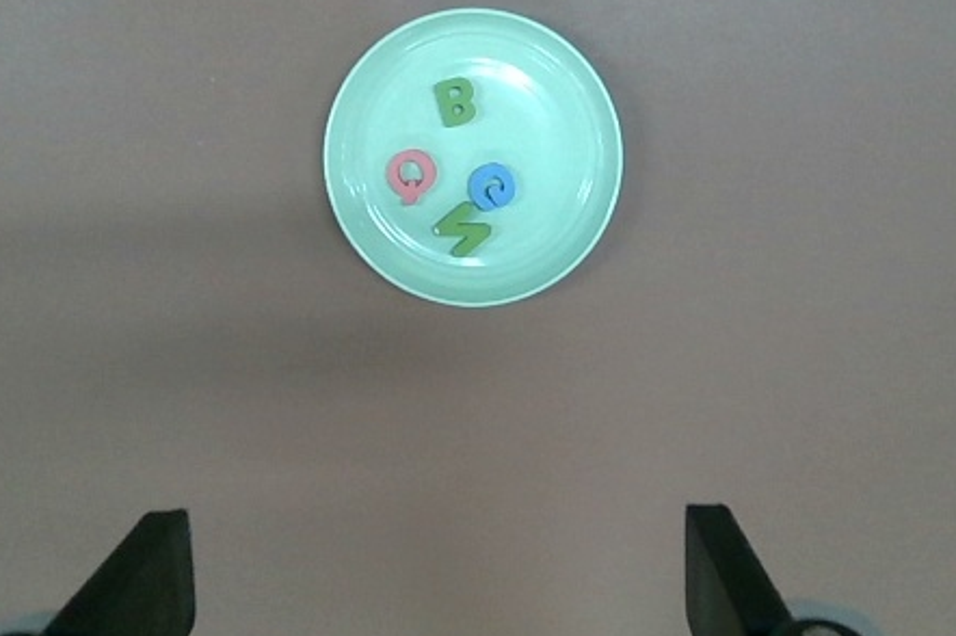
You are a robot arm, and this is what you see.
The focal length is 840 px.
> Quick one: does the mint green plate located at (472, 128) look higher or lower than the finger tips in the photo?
higher
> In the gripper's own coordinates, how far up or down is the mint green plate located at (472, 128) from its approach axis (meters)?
0.072 m up
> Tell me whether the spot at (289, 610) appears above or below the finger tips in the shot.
below
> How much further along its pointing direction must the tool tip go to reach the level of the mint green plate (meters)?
approx. 0.423 m
